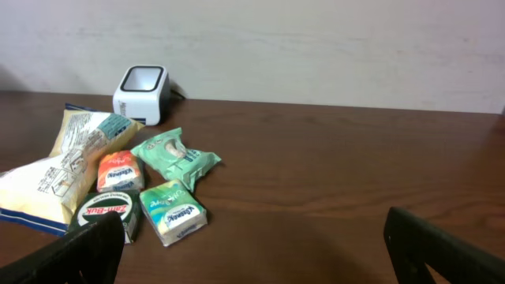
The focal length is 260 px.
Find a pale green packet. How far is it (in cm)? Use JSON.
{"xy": [183, 164], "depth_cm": 33.8}
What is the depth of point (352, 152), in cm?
43.0
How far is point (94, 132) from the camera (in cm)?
35.7
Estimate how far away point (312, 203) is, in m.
0.330
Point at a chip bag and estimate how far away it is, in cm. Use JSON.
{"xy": [44, 188], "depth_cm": 28.4}
